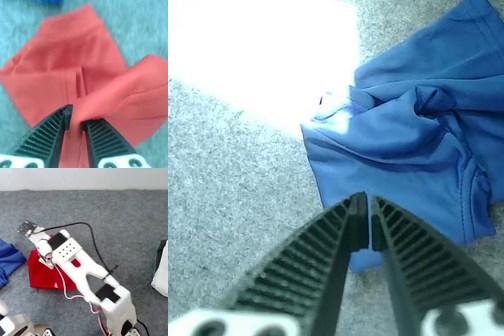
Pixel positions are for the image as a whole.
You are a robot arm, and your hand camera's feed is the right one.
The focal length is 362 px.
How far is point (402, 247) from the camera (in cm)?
10.1
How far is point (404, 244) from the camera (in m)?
0.102
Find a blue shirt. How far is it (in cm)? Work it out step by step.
Pixel: (452, 143)
Edges: (383, 52), (489, 211)
Size in the image = sqrt((489 - 383)^2 + (211 - 52)^2) = 191 px
True size: about 15.6 cm
Distance = focal length * true size / size in the image = 362 * 15.6 / 191 = 29.6 cm
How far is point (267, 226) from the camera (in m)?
0.322
